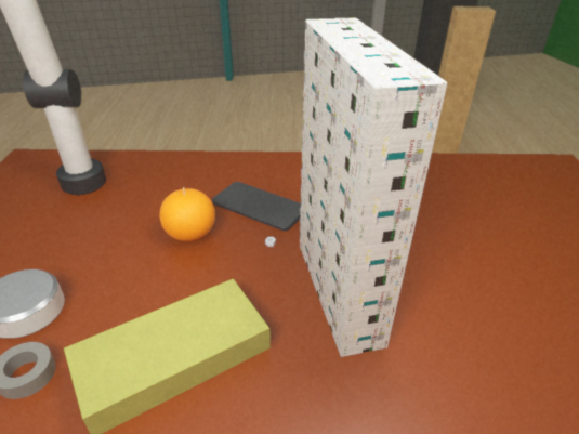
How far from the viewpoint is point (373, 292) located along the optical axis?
1.441ft

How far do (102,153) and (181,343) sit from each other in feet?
1.777

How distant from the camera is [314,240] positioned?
0.550 metres

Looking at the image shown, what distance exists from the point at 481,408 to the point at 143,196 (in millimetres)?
585

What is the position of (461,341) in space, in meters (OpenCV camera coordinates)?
(0.202, 0.146, 0.511)

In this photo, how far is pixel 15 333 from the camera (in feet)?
1.656

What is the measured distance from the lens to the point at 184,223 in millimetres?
610

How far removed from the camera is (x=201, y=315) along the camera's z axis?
1.623ft

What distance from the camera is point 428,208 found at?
2.387ft

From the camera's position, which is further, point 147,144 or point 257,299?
point 147,144

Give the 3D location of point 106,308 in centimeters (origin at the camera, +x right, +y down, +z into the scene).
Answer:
(-22.6, 11.4, 54.9)

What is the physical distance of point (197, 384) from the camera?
0.464 metres

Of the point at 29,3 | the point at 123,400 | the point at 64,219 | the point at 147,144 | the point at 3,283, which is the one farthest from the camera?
the point at 147,144

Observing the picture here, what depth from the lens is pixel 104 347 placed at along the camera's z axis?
459 mm

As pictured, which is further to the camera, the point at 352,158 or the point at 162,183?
the point at 162,183

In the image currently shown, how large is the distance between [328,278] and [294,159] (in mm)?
397

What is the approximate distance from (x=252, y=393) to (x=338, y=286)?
0.142 meters
